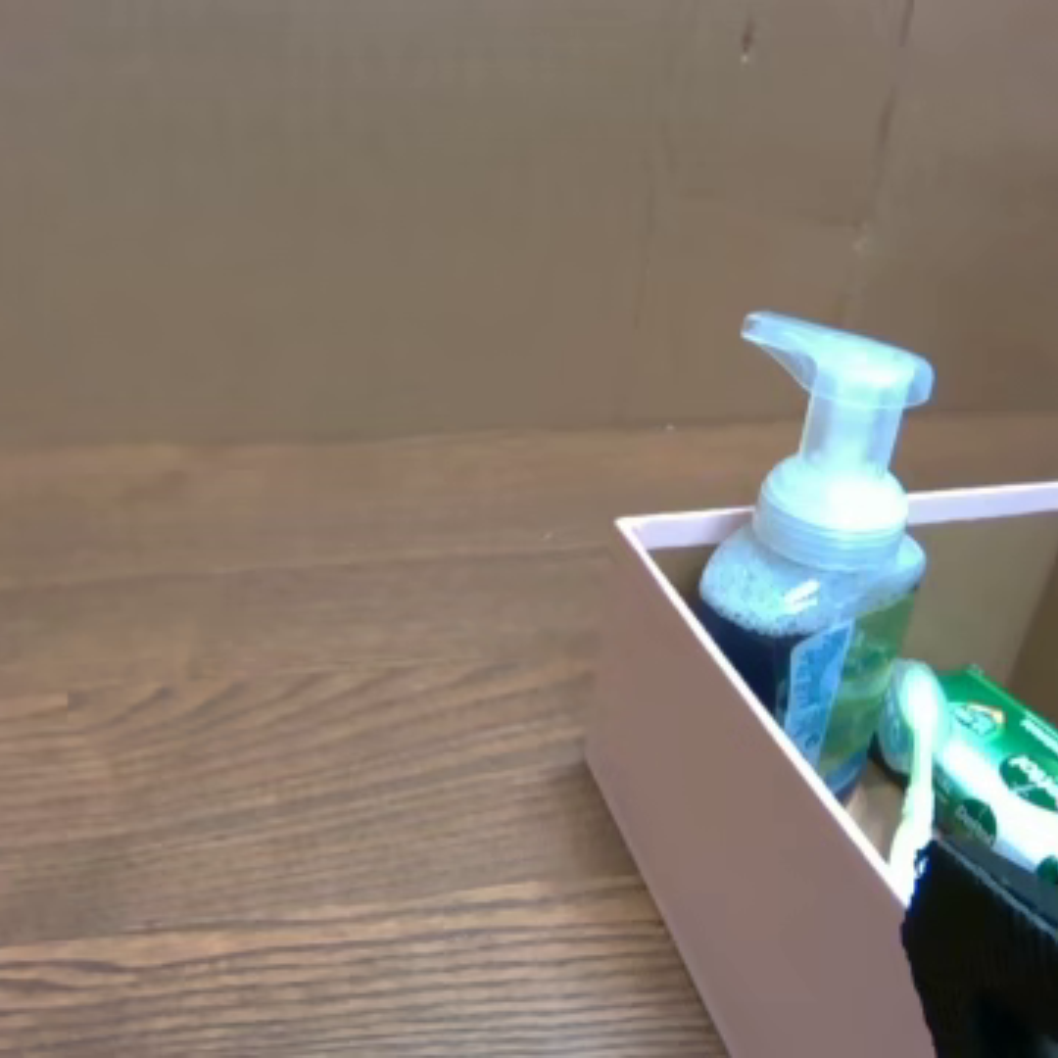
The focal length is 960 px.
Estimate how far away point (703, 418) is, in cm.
65.9
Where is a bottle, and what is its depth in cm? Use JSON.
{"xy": [812, 574], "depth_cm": 27.8}
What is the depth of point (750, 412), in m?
0.662
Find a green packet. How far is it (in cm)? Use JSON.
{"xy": [1027, 794], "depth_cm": 31.2}
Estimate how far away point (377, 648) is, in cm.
42.4
